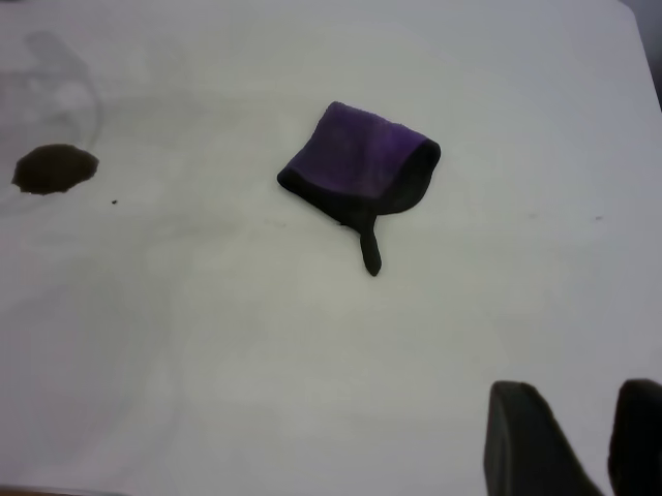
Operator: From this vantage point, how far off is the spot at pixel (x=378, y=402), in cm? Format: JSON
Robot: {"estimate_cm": 47.8}
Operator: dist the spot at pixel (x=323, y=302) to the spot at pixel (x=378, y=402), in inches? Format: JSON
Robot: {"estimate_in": 3.7}
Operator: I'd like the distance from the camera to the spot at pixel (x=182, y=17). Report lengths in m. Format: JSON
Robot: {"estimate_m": 0.682}
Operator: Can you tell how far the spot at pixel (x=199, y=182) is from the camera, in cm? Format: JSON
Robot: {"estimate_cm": 57.4}
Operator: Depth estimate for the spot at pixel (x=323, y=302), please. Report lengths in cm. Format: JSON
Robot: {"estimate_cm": 51.8}
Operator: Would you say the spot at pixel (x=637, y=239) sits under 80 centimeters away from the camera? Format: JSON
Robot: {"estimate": true}
